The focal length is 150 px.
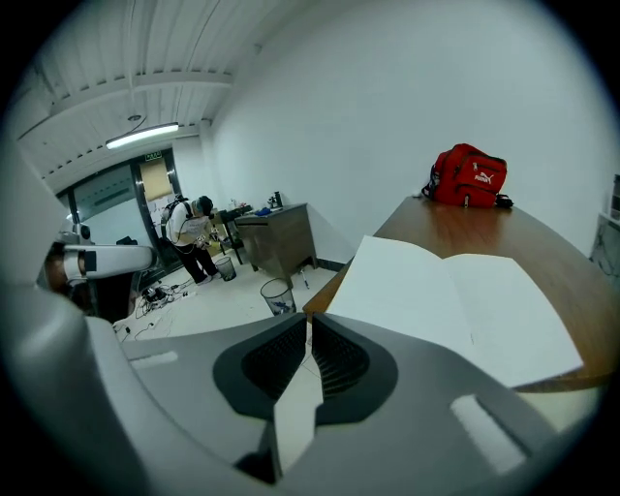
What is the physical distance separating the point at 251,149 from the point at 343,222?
1453mm

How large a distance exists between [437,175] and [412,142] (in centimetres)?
27.4

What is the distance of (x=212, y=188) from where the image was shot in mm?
2481

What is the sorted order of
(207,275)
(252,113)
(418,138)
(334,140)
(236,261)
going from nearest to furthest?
1. (418,138)
2. (334,140)
3. (252,113)
4. (207,275)
5. (236,261)

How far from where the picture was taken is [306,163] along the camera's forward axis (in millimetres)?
1176

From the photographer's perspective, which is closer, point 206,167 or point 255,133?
point 255,133

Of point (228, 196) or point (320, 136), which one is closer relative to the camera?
point (320, 136)

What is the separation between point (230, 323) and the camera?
1095mm

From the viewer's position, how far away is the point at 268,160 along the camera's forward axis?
1441 millimetres

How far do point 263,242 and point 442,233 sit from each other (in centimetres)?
127.9

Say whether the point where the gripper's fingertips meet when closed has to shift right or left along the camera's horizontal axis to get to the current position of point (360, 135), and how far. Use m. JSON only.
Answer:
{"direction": "right", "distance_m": 0.334}

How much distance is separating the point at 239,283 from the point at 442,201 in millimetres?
1968

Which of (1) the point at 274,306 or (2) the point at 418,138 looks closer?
(2) the point at 418,138

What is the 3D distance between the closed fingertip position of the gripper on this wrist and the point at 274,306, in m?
1.01

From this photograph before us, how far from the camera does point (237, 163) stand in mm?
1858

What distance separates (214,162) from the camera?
7.696 ft

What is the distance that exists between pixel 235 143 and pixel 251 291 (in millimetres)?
1997

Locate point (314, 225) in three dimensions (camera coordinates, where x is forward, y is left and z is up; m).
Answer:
(1.419, -0.030, 0.193)

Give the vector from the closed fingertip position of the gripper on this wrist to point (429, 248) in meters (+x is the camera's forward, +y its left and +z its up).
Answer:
(0.143, -0.246, 0.046)

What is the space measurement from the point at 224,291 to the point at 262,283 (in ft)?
1.60

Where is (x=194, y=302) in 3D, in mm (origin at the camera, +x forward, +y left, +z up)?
(1388, 1375, -680)

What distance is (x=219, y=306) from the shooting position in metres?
1.31

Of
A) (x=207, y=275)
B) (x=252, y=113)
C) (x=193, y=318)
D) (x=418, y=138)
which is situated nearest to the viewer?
(x=418, y=138)

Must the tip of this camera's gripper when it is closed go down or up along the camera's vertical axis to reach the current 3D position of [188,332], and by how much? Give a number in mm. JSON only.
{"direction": "down", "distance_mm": 766}

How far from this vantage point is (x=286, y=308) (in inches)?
40.24

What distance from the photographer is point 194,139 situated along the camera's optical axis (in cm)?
216.1

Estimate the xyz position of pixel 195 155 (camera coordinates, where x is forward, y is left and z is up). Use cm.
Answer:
(227.4, 239.5, 184.9)
